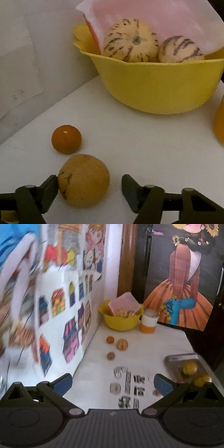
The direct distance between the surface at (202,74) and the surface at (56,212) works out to 7.2 inches.
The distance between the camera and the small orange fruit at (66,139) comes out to 7.0 inches.
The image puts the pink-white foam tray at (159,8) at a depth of 7.0 inches.
